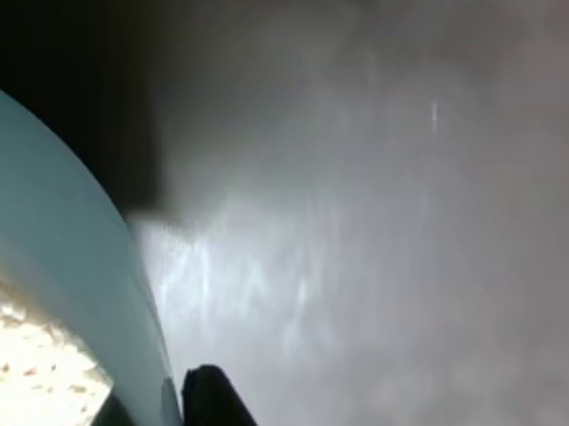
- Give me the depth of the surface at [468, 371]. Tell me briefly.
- 148 millimeters from the camera.
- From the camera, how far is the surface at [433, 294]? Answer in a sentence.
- I'd estimate 136 millimeters.
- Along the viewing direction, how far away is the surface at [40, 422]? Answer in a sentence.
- I'd estimate 112 millimeters.
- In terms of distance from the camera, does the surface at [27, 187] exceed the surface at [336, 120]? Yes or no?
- No
